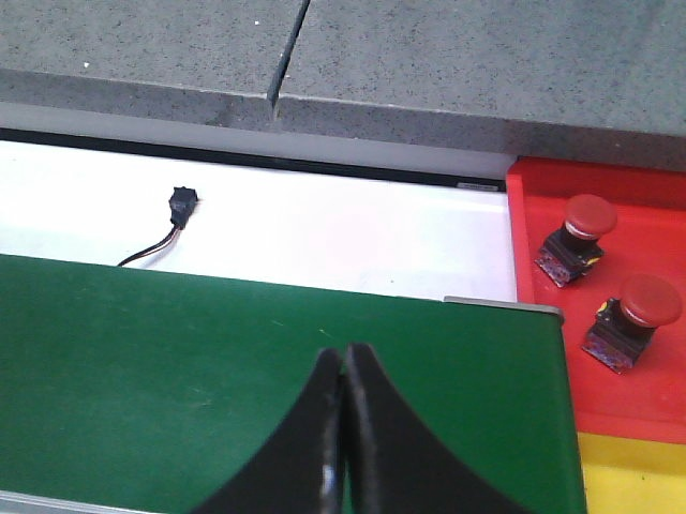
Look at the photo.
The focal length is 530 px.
Should a rope on the red tray at pixel (639,404) be pulled leftwards to centre it in the frame? Return JSON.
Answer: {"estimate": "yes"}
Is nudging the red button at pixel (651,302) to the right in the camera frame the way to close the gap between it and the gripper? Return JSON.
Answer: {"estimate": "no"}
Suppose a tracker confused the two and placed the glossy green conveyor belt at pixel (146,382) at the red button at pixel (651,302)'s location. In the image, is its error toward the right or left? Return JSON.
Answer: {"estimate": "right"}
If the wrist turned the camera toward the red tray at pixel (639,404), would it be turning left or right? Return JSON.
Answer: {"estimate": "right"}
